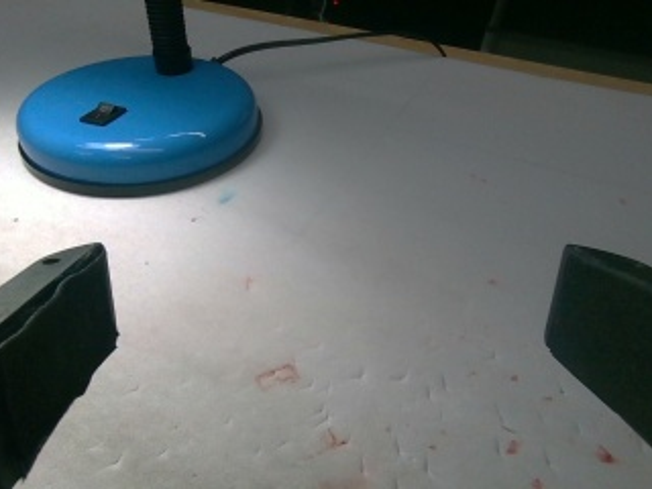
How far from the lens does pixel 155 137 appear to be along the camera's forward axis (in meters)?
0.216

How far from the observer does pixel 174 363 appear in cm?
15.0

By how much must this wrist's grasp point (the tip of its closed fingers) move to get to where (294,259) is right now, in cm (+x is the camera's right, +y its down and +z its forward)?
(-1.4, 0.0, 8.1)

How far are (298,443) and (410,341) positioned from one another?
0.057 m

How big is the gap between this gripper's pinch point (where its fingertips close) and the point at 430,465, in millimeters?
69

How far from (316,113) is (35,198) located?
0.179 metres

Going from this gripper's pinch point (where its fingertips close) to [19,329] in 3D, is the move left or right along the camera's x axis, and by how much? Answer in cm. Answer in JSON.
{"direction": "left", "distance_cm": 4.4}

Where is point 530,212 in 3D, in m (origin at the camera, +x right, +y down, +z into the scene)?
(0.103, -0.016, 0.232)

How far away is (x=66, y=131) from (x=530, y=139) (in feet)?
0.897

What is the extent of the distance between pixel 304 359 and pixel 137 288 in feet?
0.245

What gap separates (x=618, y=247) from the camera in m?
0.216

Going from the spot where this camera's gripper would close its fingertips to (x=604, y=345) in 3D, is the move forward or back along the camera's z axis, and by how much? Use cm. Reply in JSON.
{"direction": "back", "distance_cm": 3.4}

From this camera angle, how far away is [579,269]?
8.0 centimetres

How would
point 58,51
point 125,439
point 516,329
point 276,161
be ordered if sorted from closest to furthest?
point 125,439, point 516,329, point 276,161, point 58,51

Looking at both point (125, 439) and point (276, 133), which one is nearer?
point (125, 439)

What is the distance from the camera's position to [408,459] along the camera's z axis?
0.438 feet

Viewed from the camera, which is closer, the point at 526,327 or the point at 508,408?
the point at 508,408

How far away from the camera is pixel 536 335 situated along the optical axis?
173mm

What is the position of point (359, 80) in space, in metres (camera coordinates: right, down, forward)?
(0.026, -0.128, 0.349)

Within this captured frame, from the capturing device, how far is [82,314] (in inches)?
2.92

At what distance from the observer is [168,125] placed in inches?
8.85

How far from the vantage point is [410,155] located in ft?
0.875

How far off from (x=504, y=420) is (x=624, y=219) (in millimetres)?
146

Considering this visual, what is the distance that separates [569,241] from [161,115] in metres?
0.215

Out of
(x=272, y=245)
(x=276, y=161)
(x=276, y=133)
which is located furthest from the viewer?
(x=276, y=133)

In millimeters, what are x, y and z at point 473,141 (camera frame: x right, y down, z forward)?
(92, -65, 285)

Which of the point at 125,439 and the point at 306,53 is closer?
the point at 125,439
